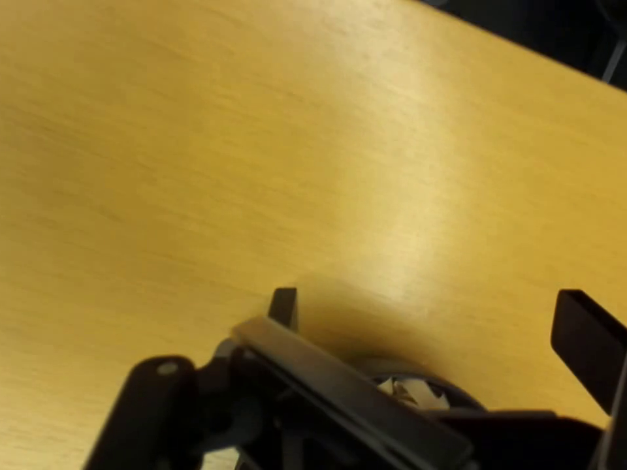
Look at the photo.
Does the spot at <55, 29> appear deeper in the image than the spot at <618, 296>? No.
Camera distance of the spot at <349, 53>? ~28.3 cm.
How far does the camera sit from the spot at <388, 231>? ~30.9 cm.
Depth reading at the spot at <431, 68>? ~28.8 cm.
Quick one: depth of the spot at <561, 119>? ~30.1 cm.
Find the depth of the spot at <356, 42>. ~28.2 cm.
